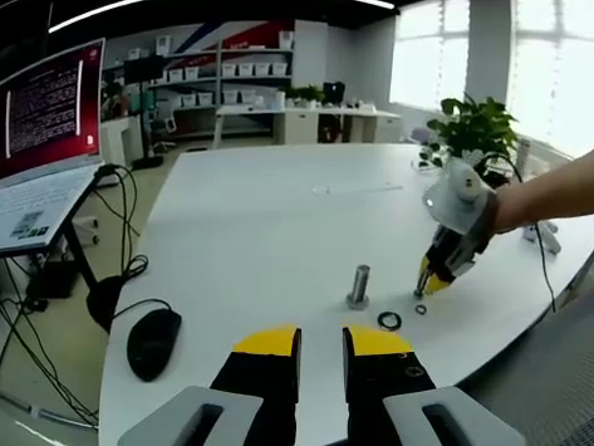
I'm trying to tell which is farther from the camera, the spot at (352, 162) or the spot at (232, 269).
(A) the spot at (352, 162)
(B) the spot at (232, 269)
A
I'm trying to tell which is farther from the camera, the spot at (398, 6) or the spot at (177, 338).
(A) the spot at (398, 6)
(B) the spot at (177, 338)
A
I'm trying to tell which is farther from the camera, the spot at (408, 77) or the spot at (210, 155).
(A) the spot at (408, 77)
(B) the spot at (210, 155)
A
